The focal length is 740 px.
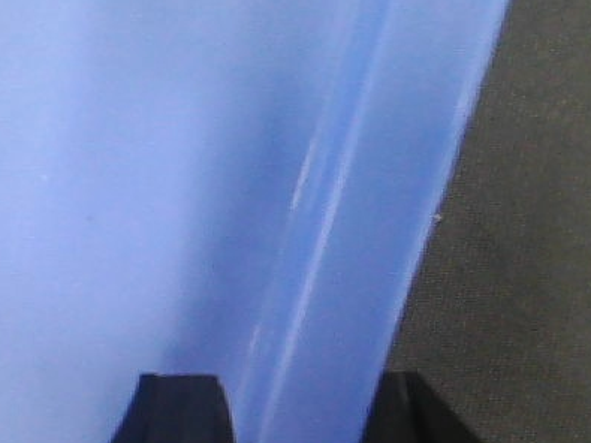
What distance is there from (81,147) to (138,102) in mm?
15

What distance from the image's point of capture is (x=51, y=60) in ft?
0.47

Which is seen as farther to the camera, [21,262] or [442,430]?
[21,262]

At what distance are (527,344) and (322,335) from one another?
0.20 meters

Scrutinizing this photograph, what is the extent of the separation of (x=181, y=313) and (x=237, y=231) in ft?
0.07

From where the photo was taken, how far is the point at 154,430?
0.307ft

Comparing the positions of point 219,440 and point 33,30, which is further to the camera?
point 33,30

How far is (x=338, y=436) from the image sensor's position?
0.10 meters

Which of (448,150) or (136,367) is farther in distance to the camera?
(136,367)

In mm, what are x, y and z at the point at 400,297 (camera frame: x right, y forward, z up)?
(14, 103, -10)

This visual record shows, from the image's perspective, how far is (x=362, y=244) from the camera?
10.2 centimetres

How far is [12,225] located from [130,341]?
34 mm

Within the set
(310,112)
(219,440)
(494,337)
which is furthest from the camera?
(494,337)

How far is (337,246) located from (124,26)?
0.224 feet

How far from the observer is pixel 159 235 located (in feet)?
0.49

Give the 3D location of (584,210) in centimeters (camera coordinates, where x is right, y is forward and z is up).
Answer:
(11.0, 28.9, 0.4)

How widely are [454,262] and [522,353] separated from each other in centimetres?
4.4

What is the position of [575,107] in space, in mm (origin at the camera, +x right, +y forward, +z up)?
(107, 290, 44)

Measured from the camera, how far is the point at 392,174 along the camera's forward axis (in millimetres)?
101

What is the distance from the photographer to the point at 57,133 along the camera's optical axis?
0.15 m

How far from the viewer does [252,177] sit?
5.69 inches

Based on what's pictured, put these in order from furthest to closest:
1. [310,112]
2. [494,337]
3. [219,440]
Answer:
[494,337], [310,112], [219,440]

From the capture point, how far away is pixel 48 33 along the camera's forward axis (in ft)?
0.47
